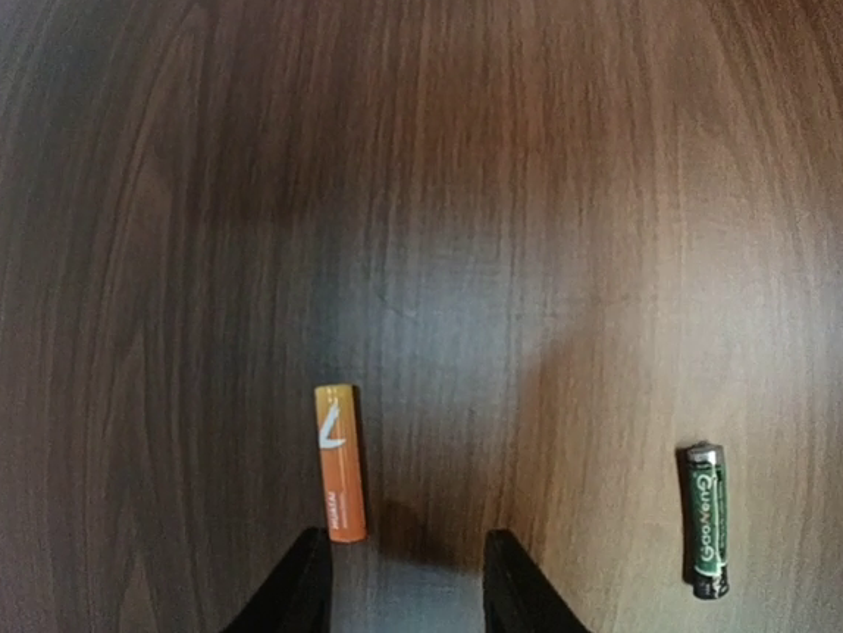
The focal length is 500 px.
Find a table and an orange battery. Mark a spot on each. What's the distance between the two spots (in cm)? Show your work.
Table: pixel (505, 150), depth ≈ 13.7 cm
Orange battery: pixel (339, 463), depth ≈ 12.5 cm
Offset across the image ≈ 9.8 cm
Depth offset = 13.7 − 12.5 = 1.2 cm
Straight-line distance = √(offset across the image² + depth offset²) = √(9.8² + 1.2²) = 9.9 cm
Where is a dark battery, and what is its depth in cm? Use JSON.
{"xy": [707, 522], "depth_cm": 10.1}
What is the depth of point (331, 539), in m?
0.130
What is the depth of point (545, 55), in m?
0.139
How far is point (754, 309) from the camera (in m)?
0.114
